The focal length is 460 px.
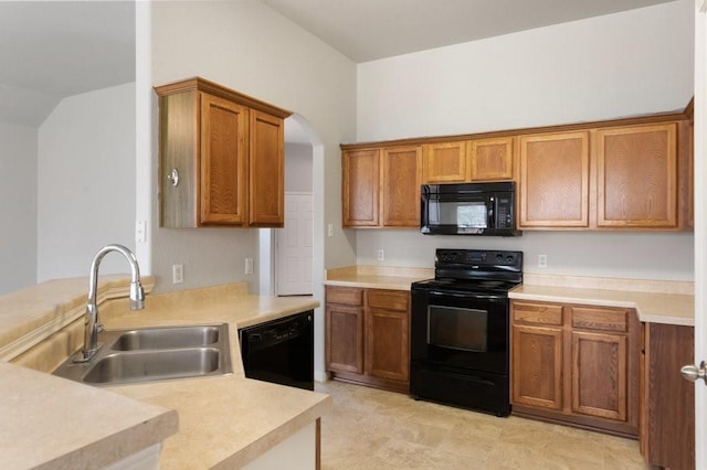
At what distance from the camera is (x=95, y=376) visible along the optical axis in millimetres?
1669

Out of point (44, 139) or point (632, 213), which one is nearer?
point (632, 213)

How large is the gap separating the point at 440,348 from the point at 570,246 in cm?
135

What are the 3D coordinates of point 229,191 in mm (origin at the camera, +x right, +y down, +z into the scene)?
(-741, -260, 2727)

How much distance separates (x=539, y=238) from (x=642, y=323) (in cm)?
133

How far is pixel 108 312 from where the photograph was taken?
93.7 inches

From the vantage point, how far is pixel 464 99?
13.6 feet

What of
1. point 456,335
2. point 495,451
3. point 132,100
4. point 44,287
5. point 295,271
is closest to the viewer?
point 44,287

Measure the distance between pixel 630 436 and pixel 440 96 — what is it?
3.08 m

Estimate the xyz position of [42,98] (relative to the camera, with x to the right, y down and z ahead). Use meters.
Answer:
(-3.79, -1.66, 5.56)

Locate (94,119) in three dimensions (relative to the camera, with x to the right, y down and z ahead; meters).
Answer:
(-3.09, -1.38, 5.45)

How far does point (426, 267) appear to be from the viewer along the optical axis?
14.1ft

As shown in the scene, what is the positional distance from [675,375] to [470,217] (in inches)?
69.4

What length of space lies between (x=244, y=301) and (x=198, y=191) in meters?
0.79

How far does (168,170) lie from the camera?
265cm

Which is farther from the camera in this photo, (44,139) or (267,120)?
(44,139)

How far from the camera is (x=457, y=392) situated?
3430 millimetres

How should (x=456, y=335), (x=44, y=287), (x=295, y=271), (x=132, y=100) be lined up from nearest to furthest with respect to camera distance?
(x=44, y=287), (x=456, y=335), (x=132, y=100), (x=295, y=271)

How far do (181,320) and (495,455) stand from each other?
78.7 inches

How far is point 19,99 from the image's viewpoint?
5430 millimetres

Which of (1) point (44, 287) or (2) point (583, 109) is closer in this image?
(1) point (44, 287)

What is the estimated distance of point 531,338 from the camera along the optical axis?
3.23 m

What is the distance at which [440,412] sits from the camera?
3402 mm
